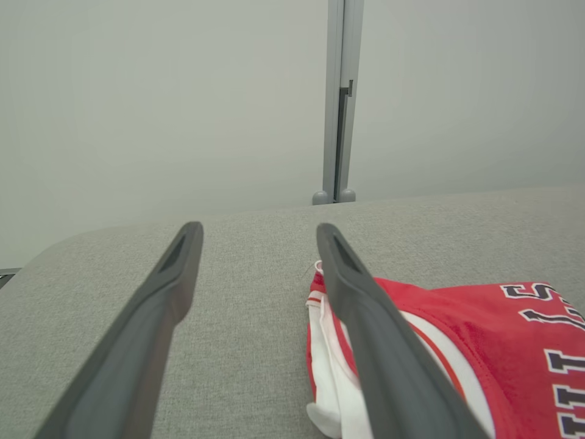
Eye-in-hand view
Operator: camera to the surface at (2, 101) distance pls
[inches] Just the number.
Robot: 23.3
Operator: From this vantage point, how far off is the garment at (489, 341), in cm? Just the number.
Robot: 19.3
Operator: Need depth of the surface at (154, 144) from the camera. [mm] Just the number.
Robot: 680
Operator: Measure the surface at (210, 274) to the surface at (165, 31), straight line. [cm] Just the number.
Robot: 52.8
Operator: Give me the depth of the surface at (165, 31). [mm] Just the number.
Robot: 564
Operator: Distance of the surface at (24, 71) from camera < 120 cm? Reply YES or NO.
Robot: YES.
